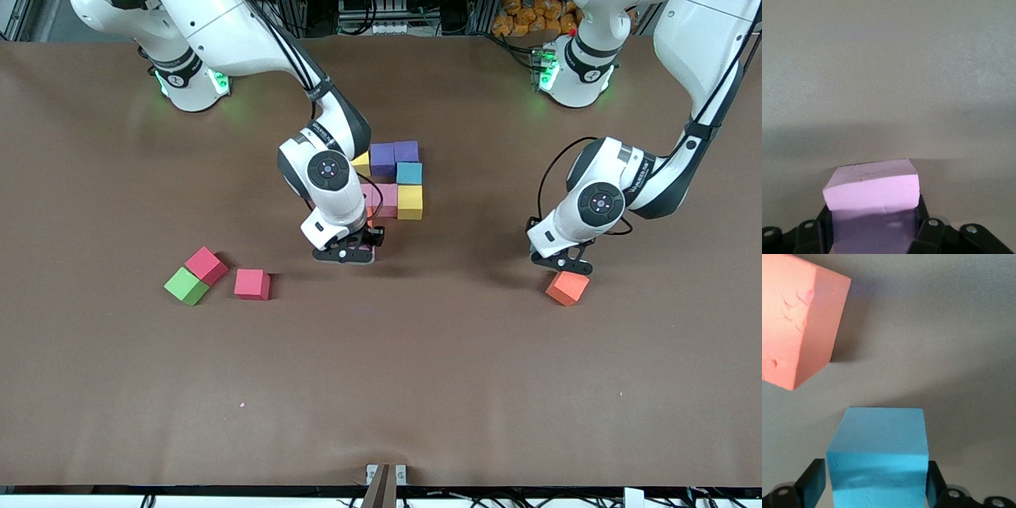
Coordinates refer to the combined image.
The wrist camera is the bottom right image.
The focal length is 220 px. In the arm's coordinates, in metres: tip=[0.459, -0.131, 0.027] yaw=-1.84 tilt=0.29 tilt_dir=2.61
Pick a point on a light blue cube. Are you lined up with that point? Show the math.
Light blue cube: at (878, 466)
Where the gripper would land: (874, 475)
Gap right in the picture ≈ 0.007 m
Gap up in the picture ≈ 0.031 m
Picture right, in the arm's axes = (cos(yaw), sin(yaw)) = (cos(-1.84), sin(-1.84)) = (-0.266, -0.964)
Picture up, in the arm's axes = (-sin(yaw), cos(yaw)) = (0.964, -0.266)
Move = gap right × picture right + gap up × picture up = 0.007 × (-0.266, -0.964) + 0.031 × (0.964, -0.266) = (0.028, -0.015) m
Target = tip + move = (0.459, -0.131) + (0.028, -0.015) = (0.487, -0.146) m
Distance to move = √(0.028² + (-0.015)²) = 0.032 m
Lined up (within 0.02 m)? 0.032 ≥ 0.02, so no
